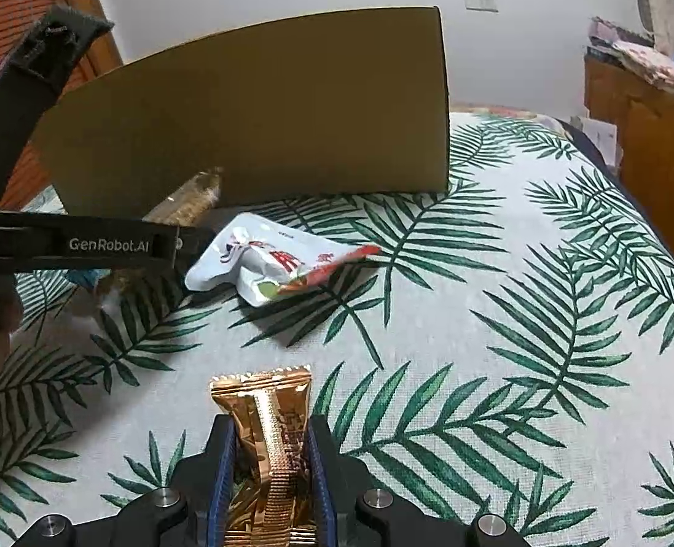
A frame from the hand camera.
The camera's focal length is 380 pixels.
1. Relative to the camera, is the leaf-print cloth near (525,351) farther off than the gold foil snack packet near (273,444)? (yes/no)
yes
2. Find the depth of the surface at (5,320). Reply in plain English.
Maybe 11.3 centimeters.
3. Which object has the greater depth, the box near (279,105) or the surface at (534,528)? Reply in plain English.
the box near (279,105)
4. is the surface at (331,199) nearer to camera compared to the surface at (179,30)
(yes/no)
yes
